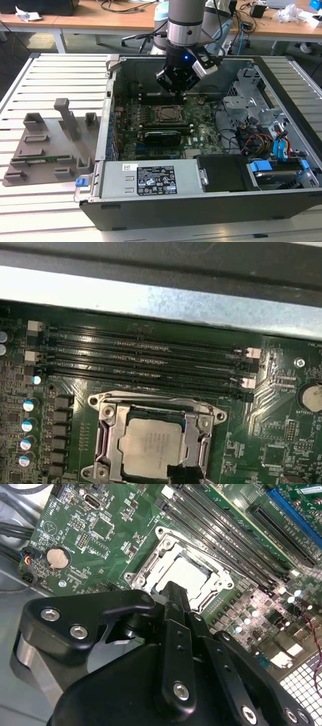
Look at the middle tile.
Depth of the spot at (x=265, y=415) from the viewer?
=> approx. 21.5 centimetres
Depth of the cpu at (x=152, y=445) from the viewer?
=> approx. 21.0 centimetres
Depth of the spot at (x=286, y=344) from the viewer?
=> approx. 21.0 centimetres
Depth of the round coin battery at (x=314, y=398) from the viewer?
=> approx. 20.8 centimetres
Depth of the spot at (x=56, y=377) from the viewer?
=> approx. 21.4 centimetres
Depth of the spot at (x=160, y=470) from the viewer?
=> approx. 21.1 centimetres
